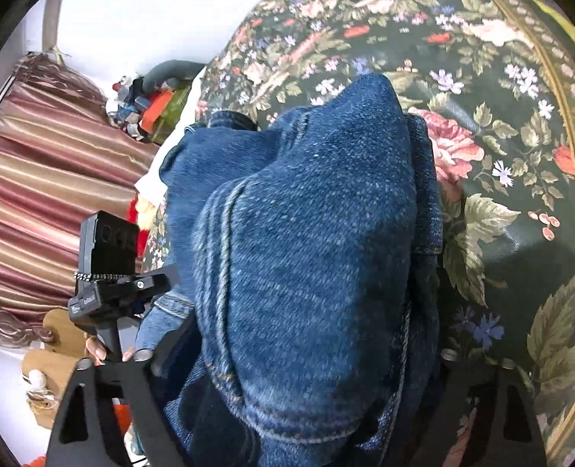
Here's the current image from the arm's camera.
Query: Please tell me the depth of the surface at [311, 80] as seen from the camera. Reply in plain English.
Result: Roughly 16.4 cm from the viewpoint.
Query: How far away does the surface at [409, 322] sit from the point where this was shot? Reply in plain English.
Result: It's roughly 7.0 cm from the lens.
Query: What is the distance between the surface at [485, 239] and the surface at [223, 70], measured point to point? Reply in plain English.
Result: Straight line: 59.5 cm.
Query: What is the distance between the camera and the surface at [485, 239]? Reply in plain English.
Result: Close to 7.4 cm.
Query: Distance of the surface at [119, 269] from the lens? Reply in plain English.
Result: About 18.8 cm.
